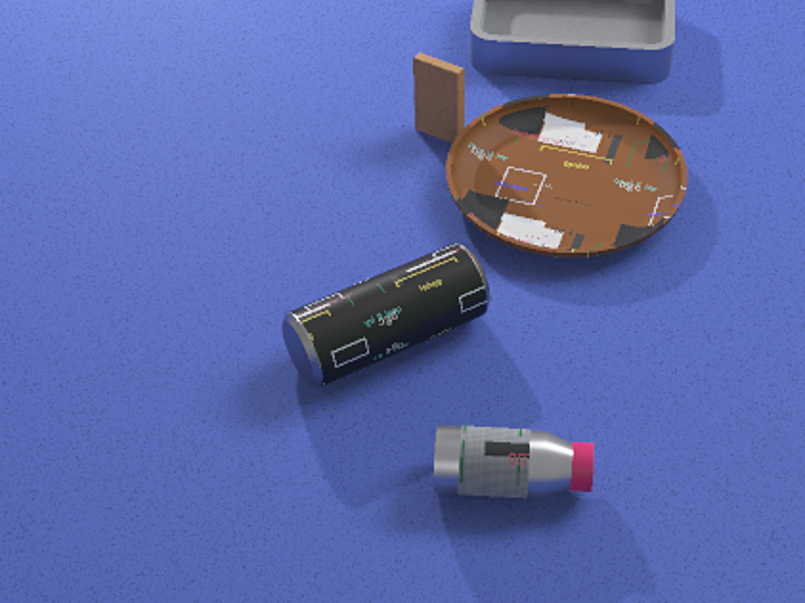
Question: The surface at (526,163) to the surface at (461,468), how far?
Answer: 13 in

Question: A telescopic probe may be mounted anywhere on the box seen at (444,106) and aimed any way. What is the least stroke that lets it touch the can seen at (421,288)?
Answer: 6 in

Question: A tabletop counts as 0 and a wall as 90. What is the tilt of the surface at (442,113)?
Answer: 90 deg

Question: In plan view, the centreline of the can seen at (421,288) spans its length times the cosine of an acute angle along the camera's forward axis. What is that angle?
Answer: 62 deg

